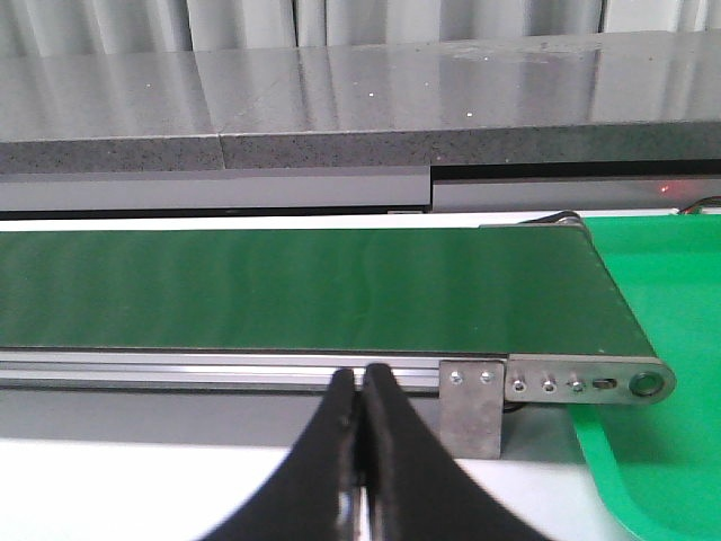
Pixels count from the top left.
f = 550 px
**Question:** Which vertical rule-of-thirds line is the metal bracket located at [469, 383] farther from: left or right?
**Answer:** Left

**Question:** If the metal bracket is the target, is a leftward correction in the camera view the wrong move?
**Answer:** Yes

